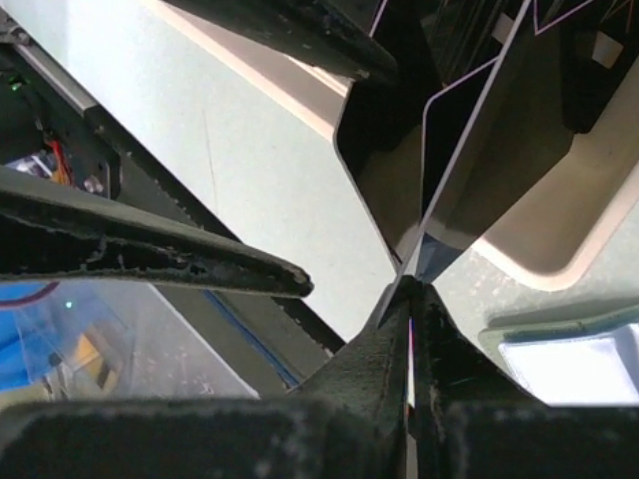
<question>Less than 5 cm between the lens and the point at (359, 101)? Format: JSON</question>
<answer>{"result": false}</answer>
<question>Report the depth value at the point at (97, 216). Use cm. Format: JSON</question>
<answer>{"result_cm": 9.3}</answer>
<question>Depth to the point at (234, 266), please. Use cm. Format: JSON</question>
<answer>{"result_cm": 10.5}</answer>
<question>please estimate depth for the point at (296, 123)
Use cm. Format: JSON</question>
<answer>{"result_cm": 29.7}</answer>
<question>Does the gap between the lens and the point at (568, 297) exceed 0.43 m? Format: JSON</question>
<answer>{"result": false}</answer>
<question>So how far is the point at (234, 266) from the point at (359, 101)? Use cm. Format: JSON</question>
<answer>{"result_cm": 4.1}</answer>
